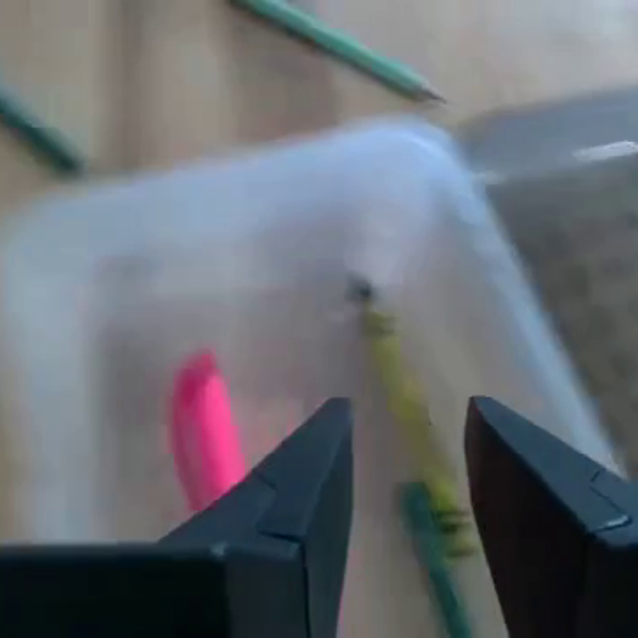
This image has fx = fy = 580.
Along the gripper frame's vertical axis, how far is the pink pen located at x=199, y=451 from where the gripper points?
Shift 3.4 centimeters down.
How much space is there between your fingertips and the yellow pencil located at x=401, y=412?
Looks like 7.4 centimeters.
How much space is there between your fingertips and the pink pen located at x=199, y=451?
Looks like 7.5 centimeters.
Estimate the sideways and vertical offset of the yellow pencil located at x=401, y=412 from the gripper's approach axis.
It's 0.4 centimeters right and 3.5 centimeters down.
